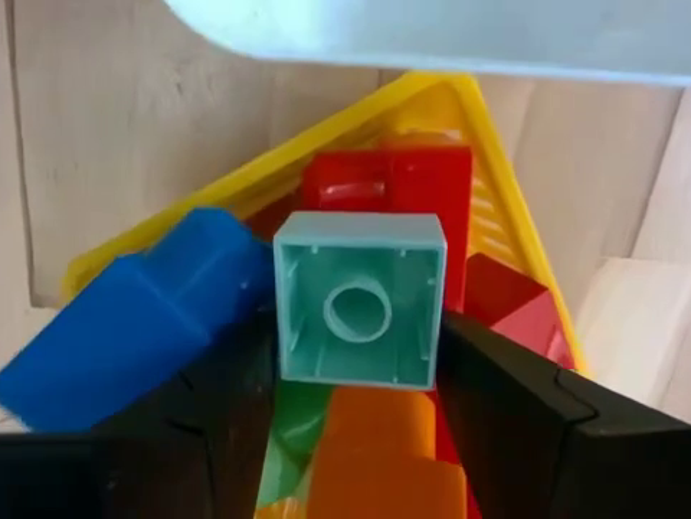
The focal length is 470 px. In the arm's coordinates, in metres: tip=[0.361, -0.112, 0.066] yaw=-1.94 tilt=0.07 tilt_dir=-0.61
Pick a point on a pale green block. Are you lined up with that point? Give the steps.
Pale green block: at (360, 302)
Where the gripper would land: (363, 336)
Gap right in the image ≈ -0.003 m
Gap up in the image ≈ 0.015 m
Image right, in the arm's axes = (cos(yaw), sin(yaw)) = (cos(-1.94), sin(-1.94)) = (-0.361, -0.933)
Image up, in the arm's axes = (-sin(yaw), cos(yaw)) = (0.933, -0.361)
Move = gap right · image right + gap up · image up = -0.003 · (-0.361, -0.933) + 0.015 · (0.933, -0.361) = (0.015, -0.003) m
Goal = tip + move = (0.361, -0.112) + (0.015, -0.003) = (0.376, -0.115) m
Distance to move = √(0.015² + (-0.003)²) = 0.015 m
Lined up (within 0.02 m)? 0.015 < 0.02, so yes
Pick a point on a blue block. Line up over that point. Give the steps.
Blue block: at (127, 339)
Where the gripper would land: (363, 336)
Gap right in the image ≈ -0.047 m
Gap up in the image ≈ 0.010 m
Image right, in the arm's axes = (cos(yaw), sin(yaw)) = (cos(-1.94), sin(-1.94)) = (-0.361, -0.933)
Image up, in the arm's axes = (-sin(yaw), cos(yaw)) = (0.933, -0.361)
Move = gap right · image right + gap up · image up = -0.047 · (-0.361, -0.933) + 0.010 · (0.933, -0.361) = (0.026, 0.040) m
Goal = tip + move = (0.361, -0.112) + (0.026, 0.040) = (0.387, -0.072) m
Distance to move = √(0.026² + 0.040²) = 0.048 m
Already lined up (within 0.02 m)? 0.048 ≥ 0.02, so no
